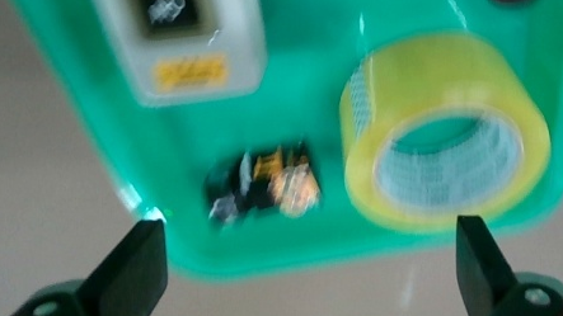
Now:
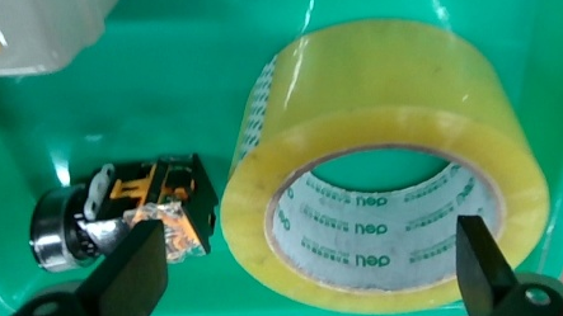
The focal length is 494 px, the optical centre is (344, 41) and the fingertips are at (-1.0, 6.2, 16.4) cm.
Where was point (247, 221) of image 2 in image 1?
[361, 176]
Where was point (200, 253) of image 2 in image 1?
[317, 208]
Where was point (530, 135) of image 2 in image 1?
[534, 96]
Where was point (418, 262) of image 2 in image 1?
[468, 187]
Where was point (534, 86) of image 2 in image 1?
[531, 68]
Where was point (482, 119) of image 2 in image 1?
[503, 93]
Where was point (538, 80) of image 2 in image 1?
[533, 63]
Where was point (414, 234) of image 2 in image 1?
[463, 168]
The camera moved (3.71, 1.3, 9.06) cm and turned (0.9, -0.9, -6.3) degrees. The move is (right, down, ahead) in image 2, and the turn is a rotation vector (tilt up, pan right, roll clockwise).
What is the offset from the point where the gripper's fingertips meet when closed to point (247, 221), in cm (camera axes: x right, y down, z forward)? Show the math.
Same point in image 1: (361, 176)
Lens distortion: small
With the camera's turn undone = (361, 176) rotated by (-0.9, 0.9, 6.3) degrees = (353, 186)
Parallax in x = 353 - 247 = 106 px
Pixels from centre = 353 - 344 = 9 px
Depth = (focal length * move right - pixels from centre * move ahead) / parallax = (494 * 3.71 - 9 * 9.06) / 106 = (1832.74 - 81.54) / 106 = 1751.2 / 106 = 16.5 cm
Right of the camera = (x - centre x) * depth / focal length = (247 - 344) * 16.5 / 494 = -3.2 cm
Down from the camera = (y - centre y) * depth / focal length = (221 - 41) * 16.5 / 494 = 6.0 cm
Offset = (right, down, depth) - fingertips = (-3.2, 6.0, 16.5) - (-1.0, 6.2, 16.4) = (-2.2, -0.2, 0.1) cm
Would closing now pinch that exact spot? maybe
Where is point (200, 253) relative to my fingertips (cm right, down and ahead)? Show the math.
Same point in image 1: (317, 208)
Lens distortion: small
With the camera's turn undone = (317, 208) rotated by (-0.9, 0.9, 6.3) degrees = (306, 213)
Parallax in x = 306 - 200 = 106 px
Pixels from centre = 306 - 344 = -38 px
Depth = (focal length * move right - pixels from centre * move ahead) / parallax = (494 * 3.71 - (-38) * 9.06) / 106 = (1832.74 - (-344.28)) / 106 = 2177.02 / 106 = 20.5 cm
Right of the camera = (x - centre x) * depth / focal length = (200 - 344) * 20.5 / 494 = -6.0 cm
Down from the camera = (y - centre y) * depth / focal length = (253 - 41) * 20.5 / 494 = 8.8 cm
Offset = (right, down, depth) - fingertips = (-6.0, 8.8, 20.5) - (-1.0, 6.2, 16.4) = (-5.0, 2.6, 4.1) cm
Would closing now pinch that exact spot? no
